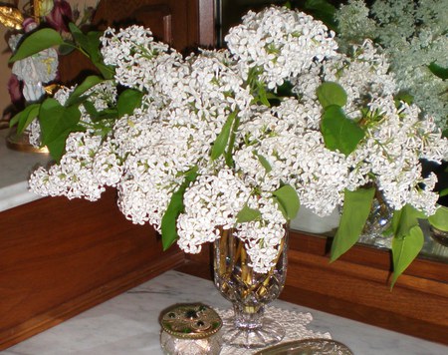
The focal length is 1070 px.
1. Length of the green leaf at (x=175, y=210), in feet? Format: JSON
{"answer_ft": 0.3}
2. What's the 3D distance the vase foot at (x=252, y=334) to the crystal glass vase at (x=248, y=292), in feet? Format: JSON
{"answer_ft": 0.3}
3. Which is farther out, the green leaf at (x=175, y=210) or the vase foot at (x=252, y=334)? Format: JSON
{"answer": "vase foot"}
